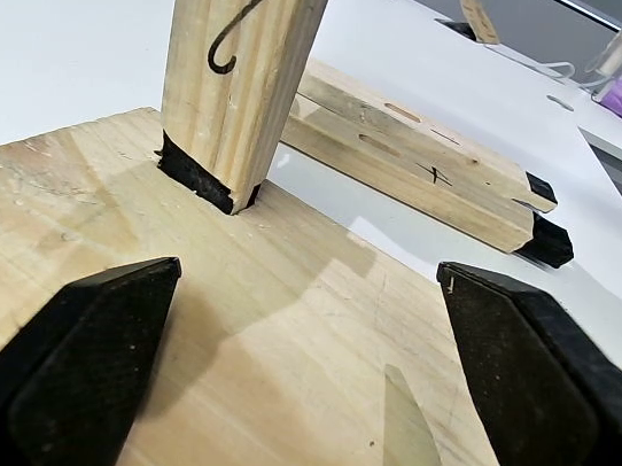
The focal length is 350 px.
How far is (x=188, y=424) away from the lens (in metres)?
0.082

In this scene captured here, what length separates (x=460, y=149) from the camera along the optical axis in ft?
0.853

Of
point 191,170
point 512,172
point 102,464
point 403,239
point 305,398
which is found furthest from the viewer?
point 512,172

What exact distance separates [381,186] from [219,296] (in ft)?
0.458

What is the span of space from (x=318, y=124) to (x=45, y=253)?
154 mm

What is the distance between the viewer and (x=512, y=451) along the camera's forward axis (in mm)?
64

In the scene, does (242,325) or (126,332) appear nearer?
(126,332)

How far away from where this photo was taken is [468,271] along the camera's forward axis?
0.087m

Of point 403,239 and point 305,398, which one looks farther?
point 403,239

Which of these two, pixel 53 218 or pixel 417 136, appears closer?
pixel 53 218

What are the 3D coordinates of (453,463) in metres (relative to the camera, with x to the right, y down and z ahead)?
(0.040, 0.064, 0.095)

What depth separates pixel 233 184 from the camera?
0.127 meters

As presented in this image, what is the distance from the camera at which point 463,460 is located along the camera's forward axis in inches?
3.80

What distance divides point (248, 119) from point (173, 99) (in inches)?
1.15

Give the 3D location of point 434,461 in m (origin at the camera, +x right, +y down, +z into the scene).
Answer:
(0.034, 0.063, 0.094)

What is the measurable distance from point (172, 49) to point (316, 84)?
142 mm

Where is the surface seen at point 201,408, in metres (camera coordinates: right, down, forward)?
(-0.027, 0.043, 0.085)

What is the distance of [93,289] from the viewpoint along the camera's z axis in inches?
2.66

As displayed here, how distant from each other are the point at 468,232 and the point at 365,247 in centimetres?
10.7

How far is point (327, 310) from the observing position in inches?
4.60

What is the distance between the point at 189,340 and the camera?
0.096 metres

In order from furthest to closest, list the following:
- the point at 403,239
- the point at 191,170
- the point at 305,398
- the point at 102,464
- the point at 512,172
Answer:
1. the point at 512,172
2. the point at 403,239
3. the point at 191,170
4. the point at 305,398
5. the point at 102,464

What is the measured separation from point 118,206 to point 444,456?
4.96 inches
